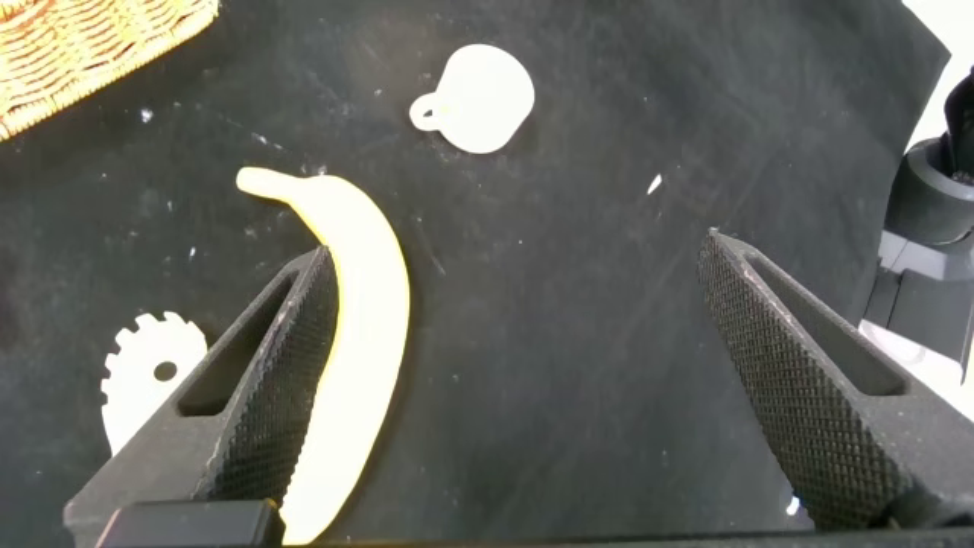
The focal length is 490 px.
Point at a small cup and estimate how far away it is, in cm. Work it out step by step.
Location: (478, 105)
Opposite edges: (447, 139), (512, 58)
Size in the image = √((512 - 447)² + (139 - 58)²) = 104 px
Actual size ≈ 6.3 cm
Depth = focal length · actual size / size in the image = 490 · 6.3 / 104 = 29.7 cm
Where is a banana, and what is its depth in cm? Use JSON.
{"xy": [343, 218], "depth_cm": 24.6}
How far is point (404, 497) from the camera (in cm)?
23.7
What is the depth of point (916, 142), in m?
0.495
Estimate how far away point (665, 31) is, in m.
0.418
